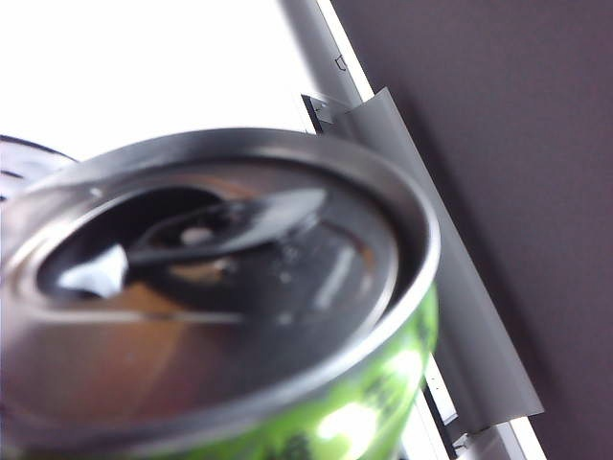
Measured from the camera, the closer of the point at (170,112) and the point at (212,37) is the point at (170,112).
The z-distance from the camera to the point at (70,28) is 278 millimeters.
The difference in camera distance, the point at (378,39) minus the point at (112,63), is 246 millimeters.
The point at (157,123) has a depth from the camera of 294 millimeters.
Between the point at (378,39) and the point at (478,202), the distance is 239 millimeters.
